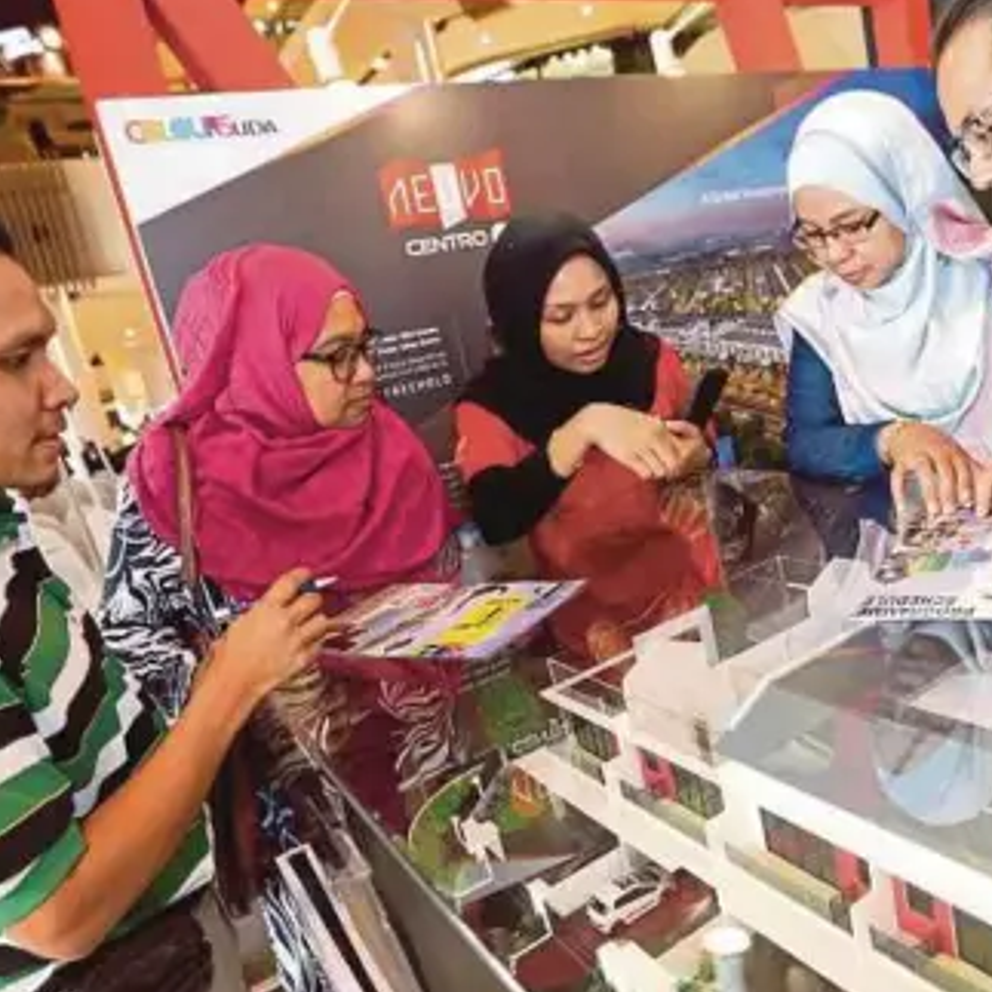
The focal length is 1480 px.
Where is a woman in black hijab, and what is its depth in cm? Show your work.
Position in the image: (585, 437)
Endpoints: (526, 219), (637, 631)
Size in pixels = sqrt((637 - 526)^2 + (631 - 219)^2) = 427 px
True size ≈ 55.1 cm
Distance = focal length * true size / size in pixels = 1480 * 55.1 / 427 = 191.0 cm
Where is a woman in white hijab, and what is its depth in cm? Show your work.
Position in the image: (895, 308)
Endpoints: (864, 90), (929, 511)
Size in pixels = sqrt((929 - 864)^2 + (511 - 90)^2) = 426 px
True size ≈ 57.3 cm
Distance = focal length * true size / size in pixels = 1480 * 57.3 / 426 = 199.1 cm
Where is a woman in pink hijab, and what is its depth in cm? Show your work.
Position in the image: (290, 434)
Endpoints: (219, 256), (351, 594)
Size in pixels = sqrt((351 - 219)^2 + (594 - 256)^2) = 363 px
True size ≈ 43.0 cm
Distance = focal length * true size / size in pixels = 1480 * 43.0 / 363 = 175.3 cm
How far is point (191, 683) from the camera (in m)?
1.675
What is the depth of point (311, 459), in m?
1.764
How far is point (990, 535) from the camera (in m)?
1.886
